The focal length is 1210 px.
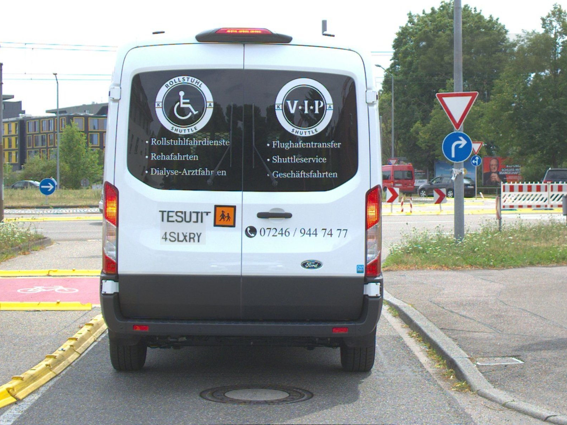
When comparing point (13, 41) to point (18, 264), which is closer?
point (13, 41)

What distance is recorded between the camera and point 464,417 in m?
7.73

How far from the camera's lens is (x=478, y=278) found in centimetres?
1765

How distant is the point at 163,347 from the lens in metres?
9.03

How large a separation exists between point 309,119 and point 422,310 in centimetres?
537

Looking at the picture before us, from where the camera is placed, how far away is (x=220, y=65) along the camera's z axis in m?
7.90

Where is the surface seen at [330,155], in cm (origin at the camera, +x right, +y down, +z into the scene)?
(32, -38, 816)

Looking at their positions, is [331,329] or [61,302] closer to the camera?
[331,329]

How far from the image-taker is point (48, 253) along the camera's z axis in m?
22.7

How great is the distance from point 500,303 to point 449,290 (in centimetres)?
241

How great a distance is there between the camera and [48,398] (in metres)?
8.16

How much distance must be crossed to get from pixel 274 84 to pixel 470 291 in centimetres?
827

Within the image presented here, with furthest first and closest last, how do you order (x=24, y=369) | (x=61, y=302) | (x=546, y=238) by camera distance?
(x=546, y=238), (x=61, y=302), (x=24, y=369)

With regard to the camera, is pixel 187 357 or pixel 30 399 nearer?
pixel 30 399

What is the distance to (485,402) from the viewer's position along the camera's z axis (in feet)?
27.1

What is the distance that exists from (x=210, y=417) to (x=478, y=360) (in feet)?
8.99

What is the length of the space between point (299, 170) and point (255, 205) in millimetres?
368

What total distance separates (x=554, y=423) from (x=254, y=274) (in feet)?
6.92

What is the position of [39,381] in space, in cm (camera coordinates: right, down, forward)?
(-171, 118, 855)

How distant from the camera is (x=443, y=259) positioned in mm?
20312

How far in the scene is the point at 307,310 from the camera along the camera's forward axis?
7.99 metres

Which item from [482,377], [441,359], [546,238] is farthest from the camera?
[546,238]

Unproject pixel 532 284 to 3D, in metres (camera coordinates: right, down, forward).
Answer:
(3.41, 0.98, 16.66)
